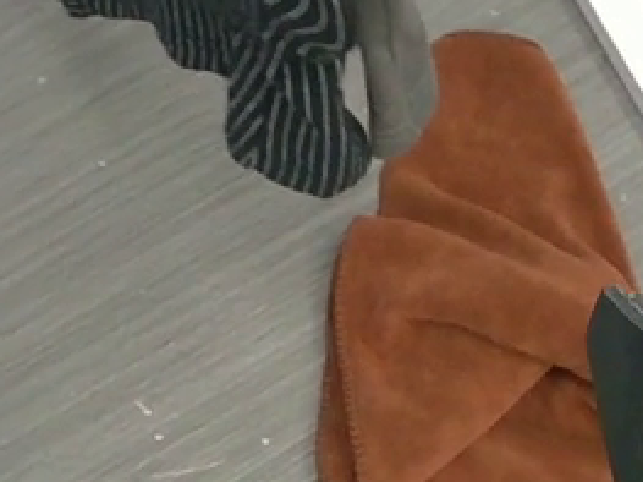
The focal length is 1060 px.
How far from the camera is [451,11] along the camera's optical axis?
0.611 meters

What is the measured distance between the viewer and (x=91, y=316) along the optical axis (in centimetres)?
57.7

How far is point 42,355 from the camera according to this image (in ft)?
1.879

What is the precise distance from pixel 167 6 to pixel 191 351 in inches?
10.39

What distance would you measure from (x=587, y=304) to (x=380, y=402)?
0.106m

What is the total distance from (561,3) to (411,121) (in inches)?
11.82

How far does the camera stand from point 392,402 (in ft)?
1.649

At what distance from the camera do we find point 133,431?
552 millimetres

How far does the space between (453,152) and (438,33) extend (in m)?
0.079

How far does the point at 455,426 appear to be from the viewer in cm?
49.5

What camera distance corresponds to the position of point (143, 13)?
36.9 centimetres

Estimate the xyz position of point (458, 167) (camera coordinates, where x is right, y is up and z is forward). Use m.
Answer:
(0.073, 0.040, 0.569)

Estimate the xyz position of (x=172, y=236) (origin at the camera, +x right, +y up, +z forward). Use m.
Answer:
(-0.083, 0.003, 0.586)

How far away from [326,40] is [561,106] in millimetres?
336

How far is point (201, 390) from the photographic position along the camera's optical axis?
0.555 m

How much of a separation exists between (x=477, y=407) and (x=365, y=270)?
0.277ft

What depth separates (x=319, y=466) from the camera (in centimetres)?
52.1

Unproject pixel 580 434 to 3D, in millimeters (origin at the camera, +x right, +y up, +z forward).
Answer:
(119, -89, 497)
